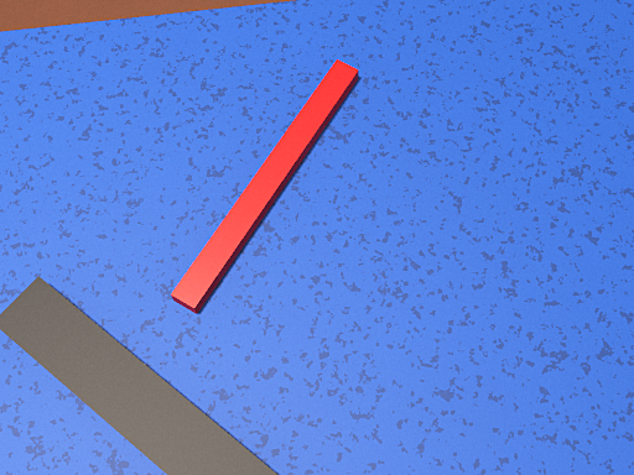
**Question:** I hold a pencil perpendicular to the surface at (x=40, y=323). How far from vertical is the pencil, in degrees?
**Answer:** 0 deg

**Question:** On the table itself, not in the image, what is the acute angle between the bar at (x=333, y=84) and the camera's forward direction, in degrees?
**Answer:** 30 deg

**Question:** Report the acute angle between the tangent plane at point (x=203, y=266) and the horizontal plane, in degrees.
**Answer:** 0 deg

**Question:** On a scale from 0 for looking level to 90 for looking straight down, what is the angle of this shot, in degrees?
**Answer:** 66 deg

